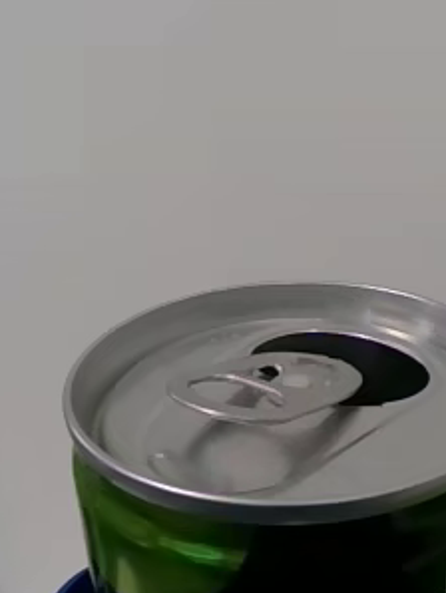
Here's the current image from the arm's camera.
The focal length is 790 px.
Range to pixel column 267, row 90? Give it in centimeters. The camera is 34.3cm from pixel column 267, row 90.
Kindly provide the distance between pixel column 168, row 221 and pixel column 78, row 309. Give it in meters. Close to 0.124m.
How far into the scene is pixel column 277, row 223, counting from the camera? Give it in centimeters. Its depth is about 36.1cm.
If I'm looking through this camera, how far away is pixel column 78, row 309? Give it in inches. Approximately 20.1in.
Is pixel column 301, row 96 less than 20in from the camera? Yes
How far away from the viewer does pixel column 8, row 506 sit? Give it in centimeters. Estimated at 69.9cm.
